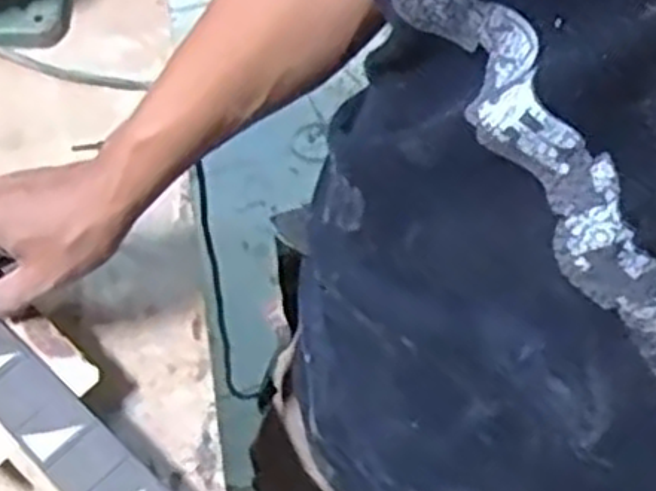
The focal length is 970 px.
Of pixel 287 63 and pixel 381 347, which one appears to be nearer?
pixel 381 347

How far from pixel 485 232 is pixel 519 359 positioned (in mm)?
42

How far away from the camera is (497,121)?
26.8cm

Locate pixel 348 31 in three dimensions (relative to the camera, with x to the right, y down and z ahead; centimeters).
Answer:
(1.1, -11.2, 50.6)

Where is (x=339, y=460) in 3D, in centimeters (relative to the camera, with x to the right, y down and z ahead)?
(0.6, 11.1, 51.0)

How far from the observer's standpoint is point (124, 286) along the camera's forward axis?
72.8cm

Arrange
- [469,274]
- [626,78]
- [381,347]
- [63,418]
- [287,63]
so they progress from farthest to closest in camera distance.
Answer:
1. [63,418]
2. [287,63]
3. [381,347]
4. [469,274]
5. [626,78]

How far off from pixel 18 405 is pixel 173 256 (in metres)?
0.179

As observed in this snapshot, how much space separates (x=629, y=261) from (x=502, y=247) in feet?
0.192

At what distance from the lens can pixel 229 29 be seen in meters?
0.513

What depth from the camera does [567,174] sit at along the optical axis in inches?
10.46

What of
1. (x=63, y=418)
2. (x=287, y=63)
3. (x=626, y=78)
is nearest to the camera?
(x=626, y=78)

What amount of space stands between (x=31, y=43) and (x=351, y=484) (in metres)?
0.515

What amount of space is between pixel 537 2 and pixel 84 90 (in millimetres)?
626

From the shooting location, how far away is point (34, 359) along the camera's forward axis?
629 millimetres

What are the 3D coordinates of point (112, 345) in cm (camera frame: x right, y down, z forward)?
(-15.5, 7.2, 69.3)

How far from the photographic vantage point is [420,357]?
1.201 feet

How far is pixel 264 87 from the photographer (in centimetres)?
53.1

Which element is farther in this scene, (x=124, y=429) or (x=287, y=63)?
(x=124, y=429)

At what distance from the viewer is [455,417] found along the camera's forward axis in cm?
35.9

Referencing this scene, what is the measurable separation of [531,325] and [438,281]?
5.3cm

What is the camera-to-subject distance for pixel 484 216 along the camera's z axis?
300 mm
